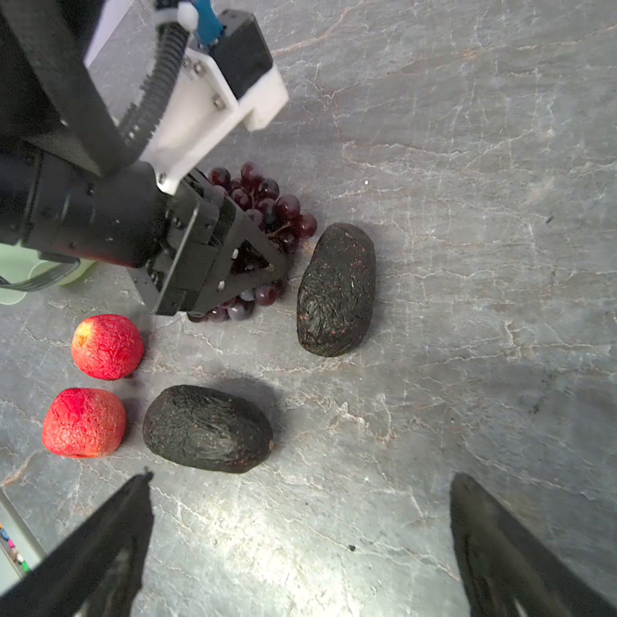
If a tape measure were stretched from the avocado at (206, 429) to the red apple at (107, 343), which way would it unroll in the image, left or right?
left
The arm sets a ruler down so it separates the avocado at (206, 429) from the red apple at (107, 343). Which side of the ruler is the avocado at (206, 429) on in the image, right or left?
right
